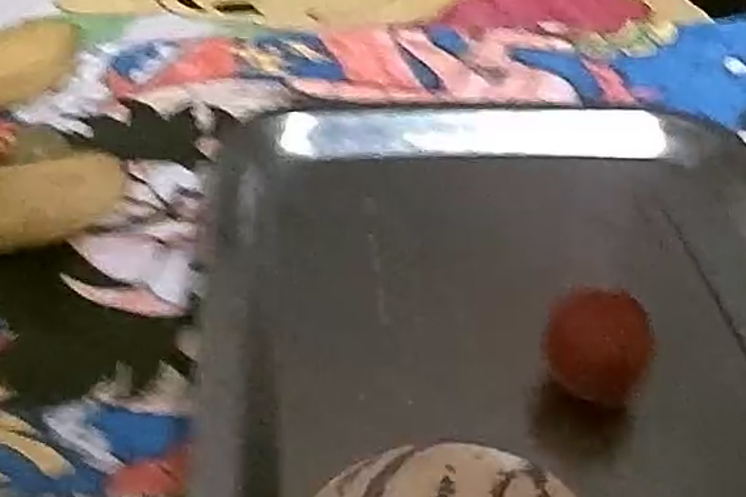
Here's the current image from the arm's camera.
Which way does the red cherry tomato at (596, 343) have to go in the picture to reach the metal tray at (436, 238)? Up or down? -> up
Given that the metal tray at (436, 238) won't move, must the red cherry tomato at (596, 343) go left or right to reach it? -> left
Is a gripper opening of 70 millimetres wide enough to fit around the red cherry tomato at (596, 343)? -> yes
